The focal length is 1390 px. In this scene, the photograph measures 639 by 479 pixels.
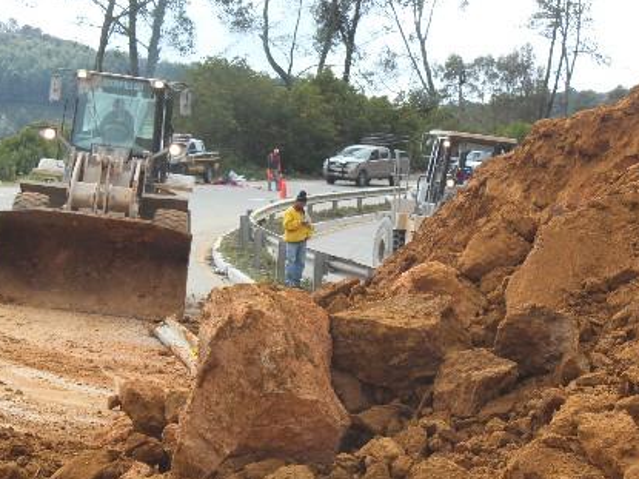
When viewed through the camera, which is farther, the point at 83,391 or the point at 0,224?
the point at 0,224

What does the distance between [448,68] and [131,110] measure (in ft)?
196

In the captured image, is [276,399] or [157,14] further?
[157,14]

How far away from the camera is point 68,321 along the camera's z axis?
1635 cm

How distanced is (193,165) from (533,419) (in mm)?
48804

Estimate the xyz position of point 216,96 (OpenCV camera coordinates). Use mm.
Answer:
(-5029, -6980, 67961)

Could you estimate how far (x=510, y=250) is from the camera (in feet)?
31.0

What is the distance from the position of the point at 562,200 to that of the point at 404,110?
64.2 metres

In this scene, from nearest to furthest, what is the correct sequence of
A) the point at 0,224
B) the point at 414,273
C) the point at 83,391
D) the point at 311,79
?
the point at 414,273, the point at 83,391, the point at 0,224, the point at 311,79

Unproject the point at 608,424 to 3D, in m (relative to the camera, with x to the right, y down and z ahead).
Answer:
(1.37, 0.87, 6.61)

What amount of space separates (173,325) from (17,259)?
7.90ft

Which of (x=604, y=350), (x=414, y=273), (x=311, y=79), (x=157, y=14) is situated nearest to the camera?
(x=604, y=350)

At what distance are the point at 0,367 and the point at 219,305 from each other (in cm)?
478

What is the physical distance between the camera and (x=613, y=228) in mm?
8844

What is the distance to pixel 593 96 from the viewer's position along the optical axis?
77.8 metres

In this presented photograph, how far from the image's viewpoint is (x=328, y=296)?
942 centimetres

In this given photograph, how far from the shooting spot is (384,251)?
25.1 meters

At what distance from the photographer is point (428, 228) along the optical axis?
1176 cm

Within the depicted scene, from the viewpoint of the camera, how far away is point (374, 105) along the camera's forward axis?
7293cm

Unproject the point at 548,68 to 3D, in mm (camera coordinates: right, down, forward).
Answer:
(10832, -8069, 66031)

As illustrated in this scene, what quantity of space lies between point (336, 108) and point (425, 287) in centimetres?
6237

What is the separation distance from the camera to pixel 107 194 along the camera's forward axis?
18.8 metres

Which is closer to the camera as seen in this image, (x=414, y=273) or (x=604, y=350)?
(x=604, y=350)
